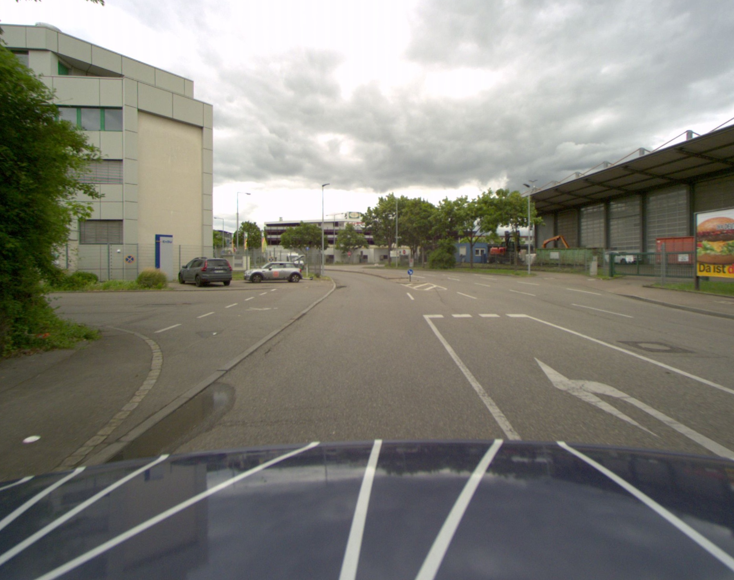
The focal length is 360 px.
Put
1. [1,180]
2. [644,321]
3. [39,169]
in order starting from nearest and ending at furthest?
1. [1,180]
2. [39,169]
3. [644,321]

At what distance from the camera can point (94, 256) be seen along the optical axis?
23988mm

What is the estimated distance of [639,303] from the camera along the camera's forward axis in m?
12.4

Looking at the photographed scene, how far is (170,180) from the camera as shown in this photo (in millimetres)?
26188

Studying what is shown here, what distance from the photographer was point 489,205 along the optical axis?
38.2 m

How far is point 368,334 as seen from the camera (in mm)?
8249

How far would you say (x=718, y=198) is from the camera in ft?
95.5

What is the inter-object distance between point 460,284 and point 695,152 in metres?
22.5

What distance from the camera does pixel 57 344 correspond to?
6.79m

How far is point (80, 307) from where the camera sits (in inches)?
520

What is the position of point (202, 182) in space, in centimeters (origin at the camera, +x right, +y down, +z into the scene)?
(-1248, -829, 2720)

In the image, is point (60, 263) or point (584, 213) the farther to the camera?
point (584, 213)

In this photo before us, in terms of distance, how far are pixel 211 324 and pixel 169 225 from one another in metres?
20.4

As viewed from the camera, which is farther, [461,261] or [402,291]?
[461,261]

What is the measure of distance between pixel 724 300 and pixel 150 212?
30645mm

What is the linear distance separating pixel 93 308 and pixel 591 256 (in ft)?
119

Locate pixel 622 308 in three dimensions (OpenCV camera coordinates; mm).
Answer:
(8025, 562, 10938)

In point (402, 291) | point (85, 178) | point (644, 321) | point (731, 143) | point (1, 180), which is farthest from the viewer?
point (731, 143)

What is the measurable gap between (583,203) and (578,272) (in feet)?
76.1

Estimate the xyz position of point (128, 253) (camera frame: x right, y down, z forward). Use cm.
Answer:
(-1555, -248, 2387)

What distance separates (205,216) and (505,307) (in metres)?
24.1

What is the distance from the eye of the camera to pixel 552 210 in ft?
167

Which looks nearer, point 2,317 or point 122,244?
point 2,317
